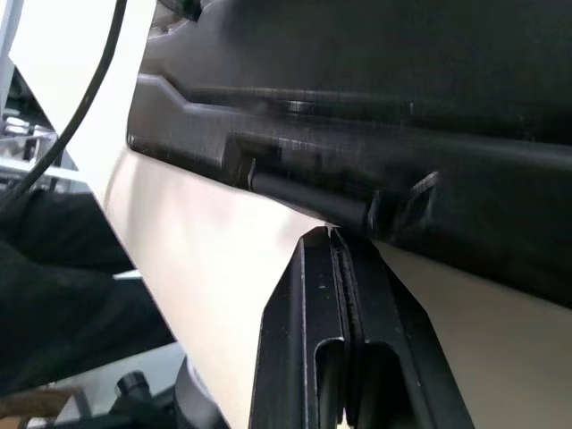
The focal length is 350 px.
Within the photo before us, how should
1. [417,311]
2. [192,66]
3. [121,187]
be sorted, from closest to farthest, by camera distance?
[417,311] < [192,66] < [121,187]

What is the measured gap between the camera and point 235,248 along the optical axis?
5.19 inches

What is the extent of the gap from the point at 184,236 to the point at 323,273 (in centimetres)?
10.0

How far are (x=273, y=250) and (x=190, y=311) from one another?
0.053 metres

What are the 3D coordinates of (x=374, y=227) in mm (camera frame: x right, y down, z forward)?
(17, 2, 65)

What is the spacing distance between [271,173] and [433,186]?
1.37 inches

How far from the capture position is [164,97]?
11.1 centimetres

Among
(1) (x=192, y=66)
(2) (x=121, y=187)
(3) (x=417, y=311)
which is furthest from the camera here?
(2) (x=121, y=187)

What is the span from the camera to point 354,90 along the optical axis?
0.072 meters

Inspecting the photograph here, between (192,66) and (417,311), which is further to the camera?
(192,66)

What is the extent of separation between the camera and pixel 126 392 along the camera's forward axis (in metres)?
0.492

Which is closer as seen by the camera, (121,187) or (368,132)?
(368,132)

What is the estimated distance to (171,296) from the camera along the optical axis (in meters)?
0.157

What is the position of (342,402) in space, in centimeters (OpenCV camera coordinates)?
(1.1, 3.3, 6.2)

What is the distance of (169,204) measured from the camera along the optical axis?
0.542ft

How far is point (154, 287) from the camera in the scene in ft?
0.548

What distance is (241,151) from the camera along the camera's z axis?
0.084 m

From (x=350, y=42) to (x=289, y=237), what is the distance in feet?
0.198

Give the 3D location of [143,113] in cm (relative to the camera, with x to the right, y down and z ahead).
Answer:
(-4.7, -3.5, 11.9)

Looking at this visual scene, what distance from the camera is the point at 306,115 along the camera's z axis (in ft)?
0.251

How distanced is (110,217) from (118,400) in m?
0.371

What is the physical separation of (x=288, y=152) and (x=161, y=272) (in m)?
0.112
